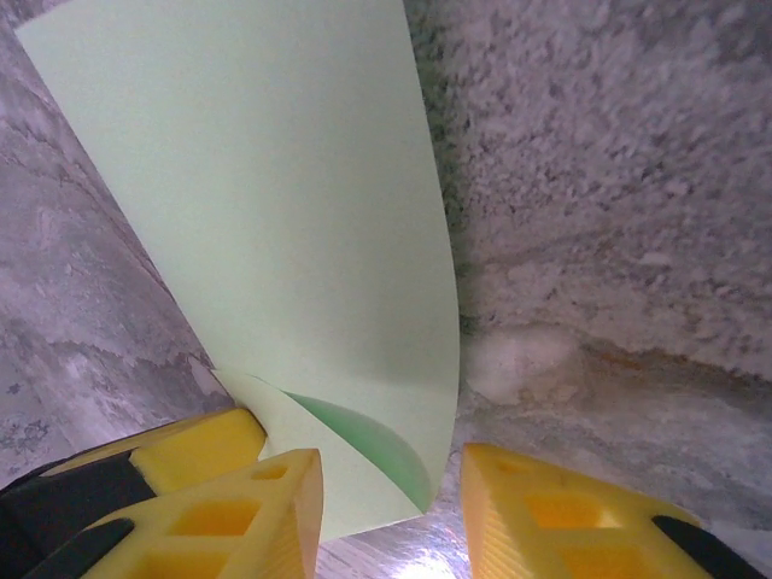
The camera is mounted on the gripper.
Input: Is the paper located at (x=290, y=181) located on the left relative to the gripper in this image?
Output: Yes
